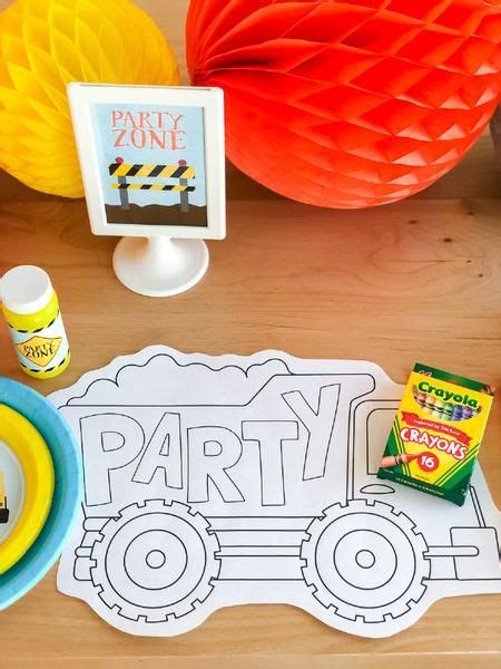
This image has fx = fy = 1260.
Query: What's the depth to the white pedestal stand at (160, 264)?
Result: 121.9 cm, roughly.
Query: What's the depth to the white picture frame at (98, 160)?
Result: 109.1 cm, roughly.
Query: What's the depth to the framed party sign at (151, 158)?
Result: 109.3 cm, roughly.
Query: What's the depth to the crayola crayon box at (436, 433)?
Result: 109.9 cm, roughly.
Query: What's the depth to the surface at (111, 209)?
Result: 114.0 cm, roughly.
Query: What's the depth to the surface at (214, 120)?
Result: 105.5 cm, roughly.
